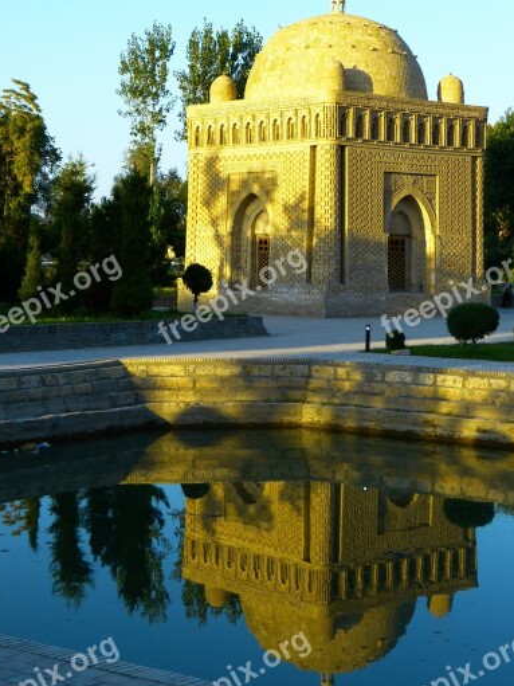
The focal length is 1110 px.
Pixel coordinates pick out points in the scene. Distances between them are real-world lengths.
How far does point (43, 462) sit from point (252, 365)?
4.09m

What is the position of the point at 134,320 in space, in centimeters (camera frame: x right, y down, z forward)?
(-241, -45, 2187)

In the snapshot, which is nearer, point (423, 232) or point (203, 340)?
point (203, 340)

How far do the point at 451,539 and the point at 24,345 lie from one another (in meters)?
9.94

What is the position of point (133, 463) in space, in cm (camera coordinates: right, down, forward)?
(-165, 161, 1477)

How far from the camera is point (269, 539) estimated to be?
37.8ft

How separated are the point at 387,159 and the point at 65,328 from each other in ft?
45.8

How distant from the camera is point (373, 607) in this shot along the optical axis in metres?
9.29

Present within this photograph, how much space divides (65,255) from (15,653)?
625 inches

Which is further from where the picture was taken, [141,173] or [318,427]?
[141,173]

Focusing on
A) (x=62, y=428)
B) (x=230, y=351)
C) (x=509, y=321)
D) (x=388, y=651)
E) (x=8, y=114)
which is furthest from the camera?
(x=8, y=114)

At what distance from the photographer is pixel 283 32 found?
32361mm

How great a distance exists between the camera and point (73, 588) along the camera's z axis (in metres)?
9.69

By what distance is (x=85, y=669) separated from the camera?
21.8 feet

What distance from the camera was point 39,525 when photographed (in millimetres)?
11947

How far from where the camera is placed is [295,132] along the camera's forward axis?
99.6ft

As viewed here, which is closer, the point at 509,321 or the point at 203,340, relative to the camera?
the point at 203,340

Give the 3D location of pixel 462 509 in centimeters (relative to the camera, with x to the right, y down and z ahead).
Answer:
(237, 192, 1274)

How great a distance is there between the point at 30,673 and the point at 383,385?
1088 centimetres

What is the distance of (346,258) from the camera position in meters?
30.0

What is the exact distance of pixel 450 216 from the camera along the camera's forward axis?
32708 millimetres

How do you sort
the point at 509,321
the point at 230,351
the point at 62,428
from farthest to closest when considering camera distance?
the point at 509,321
the point at 230,351
the point at 62,428

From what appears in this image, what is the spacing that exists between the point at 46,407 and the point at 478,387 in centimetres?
621
